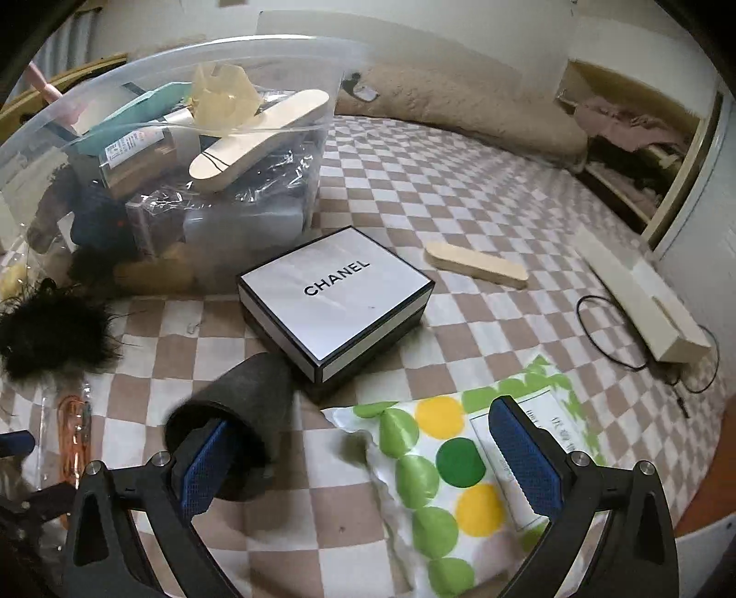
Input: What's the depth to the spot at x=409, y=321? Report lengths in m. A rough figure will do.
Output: 0.22 m
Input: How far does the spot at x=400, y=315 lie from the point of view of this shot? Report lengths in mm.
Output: 193 mm
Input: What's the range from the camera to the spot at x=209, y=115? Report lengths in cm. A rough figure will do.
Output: 14 cm
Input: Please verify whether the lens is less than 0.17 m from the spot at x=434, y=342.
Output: nope
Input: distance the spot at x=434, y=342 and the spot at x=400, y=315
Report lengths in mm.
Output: 56 mm
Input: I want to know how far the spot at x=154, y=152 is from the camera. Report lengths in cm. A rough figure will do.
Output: 13 cm
